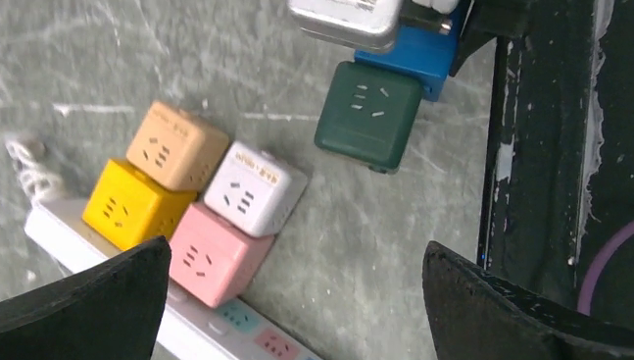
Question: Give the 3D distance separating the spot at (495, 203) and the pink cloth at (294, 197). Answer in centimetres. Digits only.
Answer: Pink cloth not found.

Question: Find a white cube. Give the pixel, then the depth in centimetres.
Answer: (254, 186), 32.2 centimeters

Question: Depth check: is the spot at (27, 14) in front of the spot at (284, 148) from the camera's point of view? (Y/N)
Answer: N.

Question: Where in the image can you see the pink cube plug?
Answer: (218, 255)

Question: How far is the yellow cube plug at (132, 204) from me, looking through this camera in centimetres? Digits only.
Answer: 33.7

